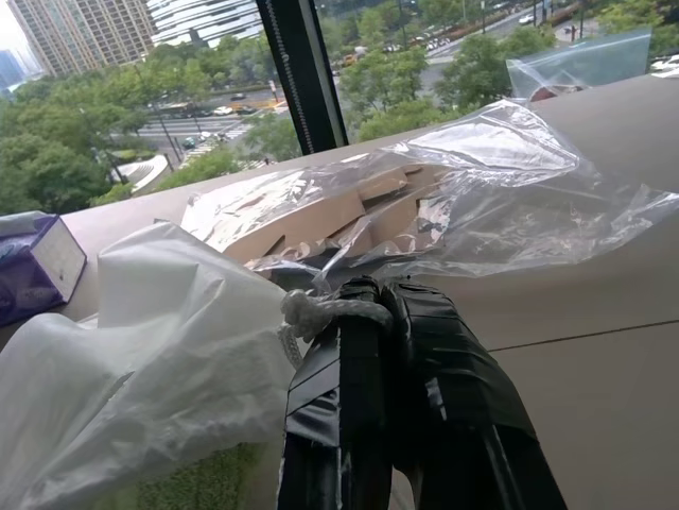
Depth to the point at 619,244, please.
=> About 0.207 m.
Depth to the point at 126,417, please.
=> About 0.105 m.
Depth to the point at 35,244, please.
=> About 0.351 m.
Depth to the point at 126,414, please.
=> About 0.105 m.
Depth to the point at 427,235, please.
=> About 0.256 m.
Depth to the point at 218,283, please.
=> About 0.132 m.
